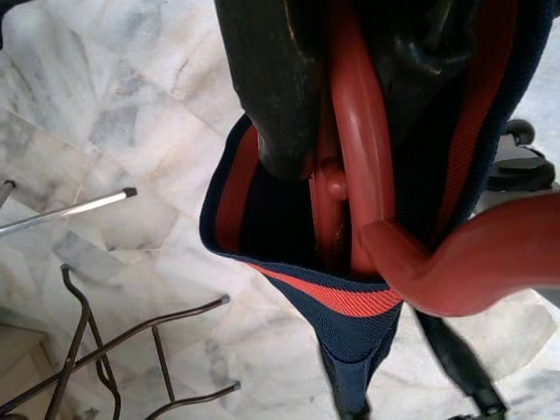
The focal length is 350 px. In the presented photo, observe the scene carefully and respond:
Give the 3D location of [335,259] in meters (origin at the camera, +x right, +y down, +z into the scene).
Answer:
(0.015, 0.012, 0.094)

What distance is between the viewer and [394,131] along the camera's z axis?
0.220ft

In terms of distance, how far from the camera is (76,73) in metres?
0.89

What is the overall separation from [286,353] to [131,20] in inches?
40.54

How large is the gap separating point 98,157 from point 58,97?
181 millimetres

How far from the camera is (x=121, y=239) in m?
1.09

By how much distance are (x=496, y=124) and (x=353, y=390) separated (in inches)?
4.26

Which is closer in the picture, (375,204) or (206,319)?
(375,204)

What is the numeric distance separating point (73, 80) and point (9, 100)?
23.9 centimetres

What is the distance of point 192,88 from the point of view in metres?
0.83

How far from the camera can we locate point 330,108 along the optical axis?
0.07 metres

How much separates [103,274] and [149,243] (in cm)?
25.2

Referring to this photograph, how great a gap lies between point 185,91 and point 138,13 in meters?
0.19

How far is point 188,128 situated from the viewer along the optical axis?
87.5cm

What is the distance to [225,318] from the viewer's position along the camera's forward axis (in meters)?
1.13

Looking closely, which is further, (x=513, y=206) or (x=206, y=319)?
(x=206, y=319)

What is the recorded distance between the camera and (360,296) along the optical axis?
7.9 centimetres

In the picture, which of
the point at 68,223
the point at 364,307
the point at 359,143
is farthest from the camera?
the point at 68,223

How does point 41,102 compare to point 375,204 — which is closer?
point 375,204

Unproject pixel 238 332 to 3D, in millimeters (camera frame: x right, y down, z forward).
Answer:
(-140, 381, 1139)

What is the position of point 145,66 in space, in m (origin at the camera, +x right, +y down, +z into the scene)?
(-0.327, -0.362, 0.832)

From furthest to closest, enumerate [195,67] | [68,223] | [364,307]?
1. [68,223]
2. [195,67]
3. [364,307]

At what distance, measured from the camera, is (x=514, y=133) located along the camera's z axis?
0.68 m
